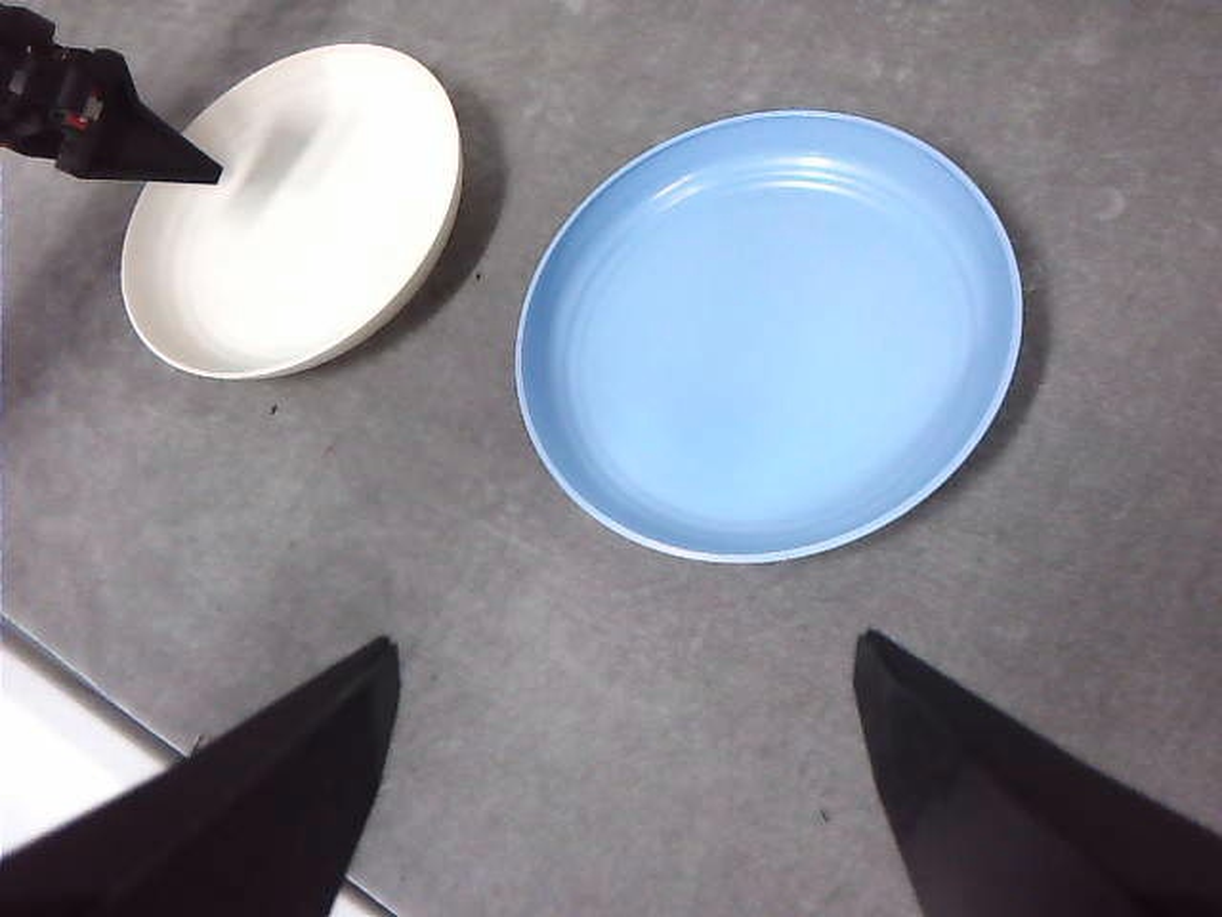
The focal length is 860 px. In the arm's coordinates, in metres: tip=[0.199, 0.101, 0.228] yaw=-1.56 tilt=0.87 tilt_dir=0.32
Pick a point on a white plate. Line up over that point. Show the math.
White plate: at (264, 272)
Going straight down, the gripper lands at: (822, 783)
Gap right in the picture ≈ -0.264 m
Gap up in the picture ≈ 0.253 m
Picture right, in the arm's axes = (cos(yaw), sin(yaw)) = (cos(-1.56), sin(-1.56)) = (0.011, -1.000)
Picture up, in the arm's axes = (-sin(yaw), cos(yaw)) = (1.000, 0.011)
Move = gap right × picture right + gap up × picture up = -0.264 × (0.011, -1.000) + 0.253 × (1.000, 0.011) = (0.250, 0.267) m
New position = tip + move = (0.199, 0.101) + (0.250, 0.267) = (0.449, 0.368) m
Length of the move = √(0.250² + 0.267²) = 0.366 m
Lined up before moving (within 0.02 m)? 0.366 ≥ 0.02, so no
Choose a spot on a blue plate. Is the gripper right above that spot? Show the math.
Blue plate: at (770, 333)
Going straight down, the gripper lands at: (822, 783)
Gap right in the picture ≈ -0.004 m
Gap up in the picture ≈ 0.175 m
Picture right, in the arm's axes = (cos(yaw), sin(yaw)) = (cos(-1.56), sin(-1.56)) = (0.011, -1.000)
Picture up, in the arm's axes = (-sin(yaw), cos(yaw)) = (1.000, 0.011)
Move = gap right × picture right + gap up × picture up = -0.004 × (0.011, -1.000) + 0.175 × (1.000, 0.011) = (0.175, 0.006) m
New position = tip + move = (0.199, 0.101) + (0.175, 0.006) = (0.374, 0.107) m
Length of the move = √(0.175² + 0.006²) = 0.175 m
Lined up (within 0.02 m)? 0.175 ≥ 0.02, so no
